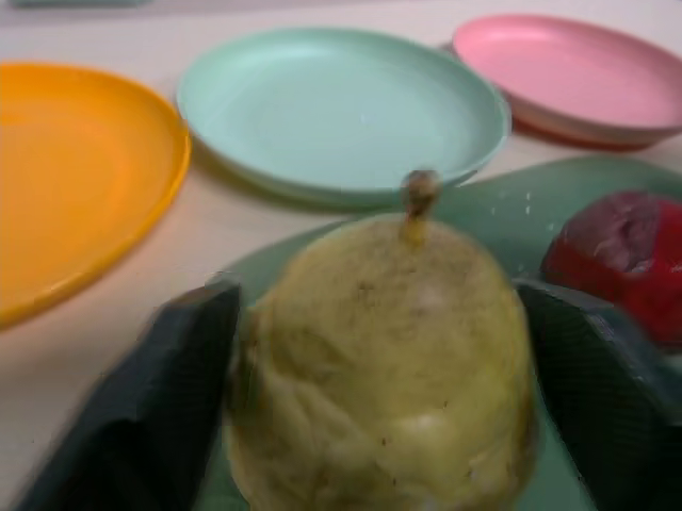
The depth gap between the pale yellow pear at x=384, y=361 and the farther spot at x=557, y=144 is 21.0 cm.
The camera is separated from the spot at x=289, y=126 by 26.2 cm.
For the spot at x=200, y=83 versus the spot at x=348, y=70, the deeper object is the spot at x=348, y=70.
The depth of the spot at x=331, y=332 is 7.0 cm.
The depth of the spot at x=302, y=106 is 28.0 cm.
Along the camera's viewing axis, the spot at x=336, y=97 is 29.2 cm out.
